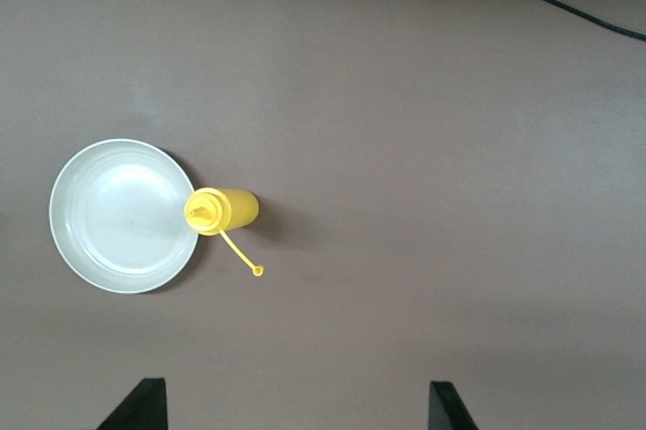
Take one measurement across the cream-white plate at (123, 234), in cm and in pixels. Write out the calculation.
Physical size: about 19.8 cm
Opposite edges: (114, 139), (130, 292)
Size in the image = sqrt((130 - 114)^2 + (292 - 139)^2) = 154 px
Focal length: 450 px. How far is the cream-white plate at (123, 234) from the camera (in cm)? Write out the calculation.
Distance = focal length * physical size / size in the image = 450 * 19.8 / 154 = 57.9 cm
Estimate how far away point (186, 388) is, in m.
0.613
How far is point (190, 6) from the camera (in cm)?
56.5
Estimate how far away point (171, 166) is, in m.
0.564
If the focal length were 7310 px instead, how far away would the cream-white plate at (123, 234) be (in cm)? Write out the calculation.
Distance = focal length * physical size / size in the image = 7310 * 19.8 / 154 = 939.9 cm
